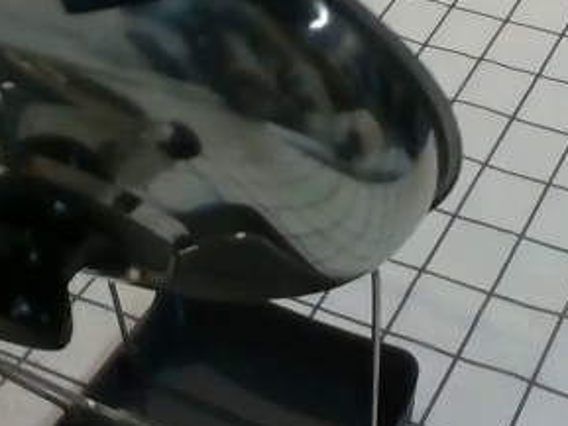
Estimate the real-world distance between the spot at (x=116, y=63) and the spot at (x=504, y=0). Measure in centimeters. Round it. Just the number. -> 63
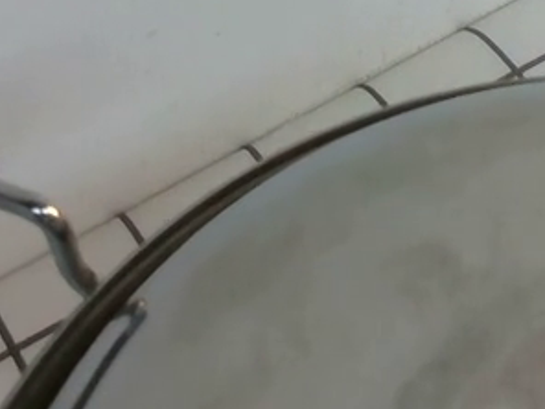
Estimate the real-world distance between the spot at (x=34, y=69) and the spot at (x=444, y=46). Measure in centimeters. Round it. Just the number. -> 20
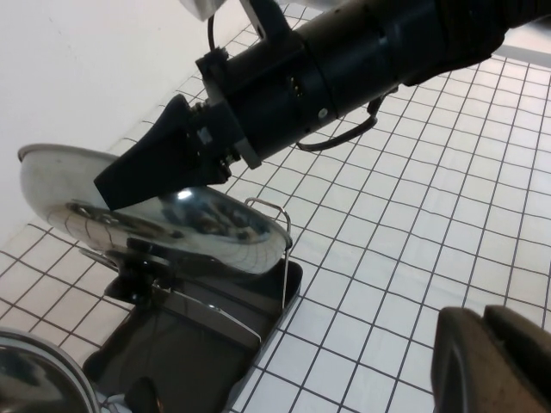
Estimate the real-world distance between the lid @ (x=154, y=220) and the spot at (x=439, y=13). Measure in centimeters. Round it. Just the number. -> 22
